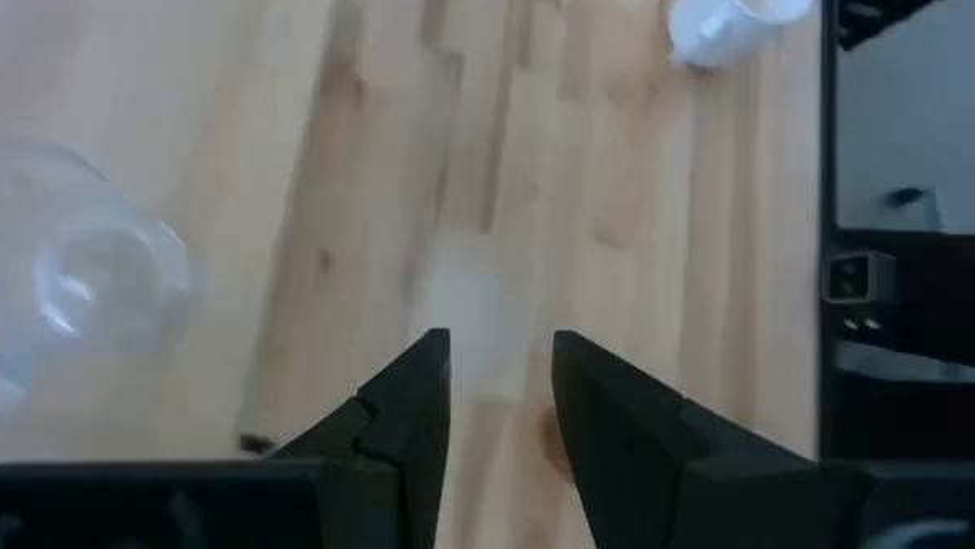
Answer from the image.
Distance from the jaw tips to the cup at column 82, row 271 along the approach axis? Estimated 0.130m.
The cup at column 82, row 271, left or right of the fingertips, and how much? From here, 0.183m to the left.
